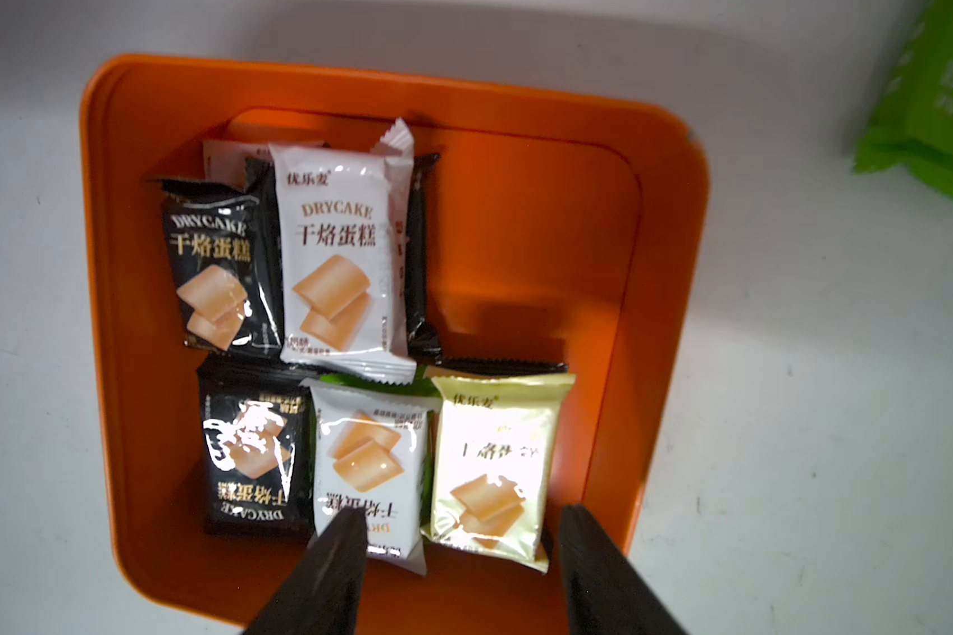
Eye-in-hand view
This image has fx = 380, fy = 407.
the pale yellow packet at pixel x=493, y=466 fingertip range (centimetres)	5.2
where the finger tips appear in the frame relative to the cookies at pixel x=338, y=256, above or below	below
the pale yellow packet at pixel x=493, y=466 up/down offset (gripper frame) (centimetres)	down 2.7
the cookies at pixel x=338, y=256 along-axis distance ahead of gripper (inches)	2.7
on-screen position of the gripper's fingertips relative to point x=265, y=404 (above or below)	below
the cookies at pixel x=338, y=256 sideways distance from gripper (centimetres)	left 4.5
